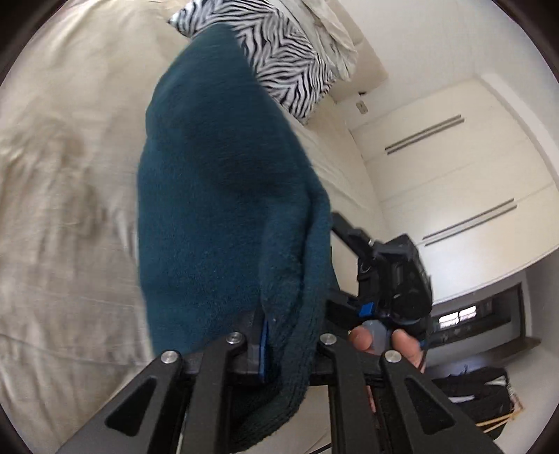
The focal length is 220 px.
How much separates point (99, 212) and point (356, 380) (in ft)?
0.699

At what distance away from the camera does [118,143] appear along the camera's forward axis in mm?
165

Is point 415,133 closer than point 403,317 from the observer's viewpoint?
No

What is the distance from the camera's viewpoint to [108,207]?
14.7 centimetres

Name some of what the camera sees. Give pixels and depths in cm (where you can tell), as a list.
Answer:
- cream sheet [62, 195]
- zebra-print pillow [286, 59]: 49.0 cm
- dark teal knitted garment [223, 195]
- rumpled pale cloth [332, 31]

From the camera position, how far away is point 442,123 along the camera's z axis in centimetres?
149.6

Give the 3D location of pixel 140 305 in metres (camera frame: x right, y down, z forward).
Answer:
(-0.117, 0.054, 0.148)

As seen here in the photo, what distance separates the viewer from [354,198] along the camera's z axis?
0.746 metres

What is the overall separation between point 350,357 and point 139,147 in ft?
0.863

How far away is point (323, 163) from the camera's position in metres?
0.627

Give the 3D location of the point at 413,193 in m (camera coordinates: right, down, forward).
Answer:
(1.236, -0.431, 1.655)

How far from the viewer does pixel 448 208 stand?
1406 millimetres

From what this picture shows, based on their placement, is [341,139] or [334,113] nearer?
[341,139]

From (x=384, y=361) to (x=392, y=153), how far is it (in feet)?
7.657

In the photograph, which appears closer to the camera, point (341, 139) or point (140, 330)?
point (140, 330)

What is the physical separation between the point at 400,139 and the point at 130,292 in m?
2.457

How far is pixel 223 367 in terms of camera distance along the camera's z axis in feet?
0.205

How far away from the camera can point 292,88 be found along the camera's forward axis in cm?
55.6
